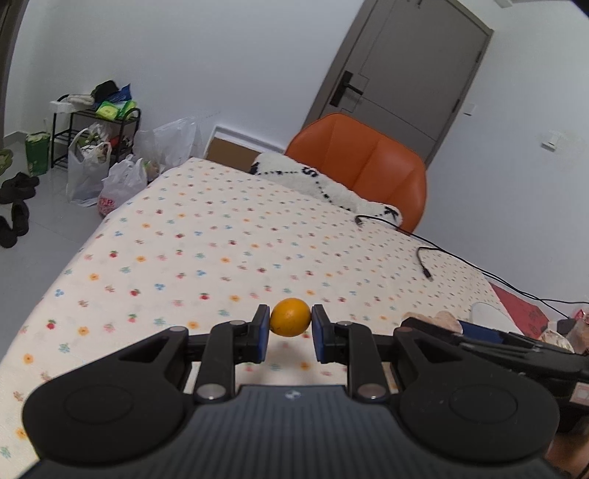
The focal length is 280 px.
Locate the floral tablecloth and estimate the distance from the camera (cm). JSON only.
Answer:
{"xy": [221, 236], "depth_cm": 28.3}

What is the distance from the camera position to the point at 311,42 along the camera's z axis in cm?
123.7

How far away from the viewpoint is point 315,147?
82.2 cm

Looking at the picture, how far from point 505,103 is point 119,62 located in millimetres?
2307

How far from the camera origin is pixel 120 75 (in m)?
1.225

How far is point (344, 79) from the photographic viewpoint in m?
1.352

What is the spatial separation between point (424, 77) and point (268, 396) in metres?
1.857

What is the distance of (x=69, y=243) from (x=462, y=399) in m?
1.467

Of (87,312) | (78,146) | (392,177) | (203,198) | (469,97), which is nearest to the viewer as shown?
(87,312)

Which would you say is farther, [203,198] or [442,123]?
[442,123]

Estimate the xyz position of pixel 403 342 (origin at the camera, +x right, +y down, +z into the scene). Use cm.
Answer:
(3.9, 3.4, 8.7)

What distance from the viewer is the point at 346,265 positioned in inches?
13.40

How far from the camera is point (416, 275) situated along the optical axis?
1.335ft

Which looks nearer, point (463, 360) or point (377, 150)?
point (463, 360)

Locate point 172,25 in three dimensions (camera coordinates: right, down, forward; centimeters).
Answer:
(-70.9, -130.0, 109.9)

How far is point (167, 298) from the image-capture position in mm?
191

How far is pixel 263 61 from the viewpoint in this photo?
1293 millimetres

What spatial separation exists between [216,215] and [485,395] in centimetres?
30.8
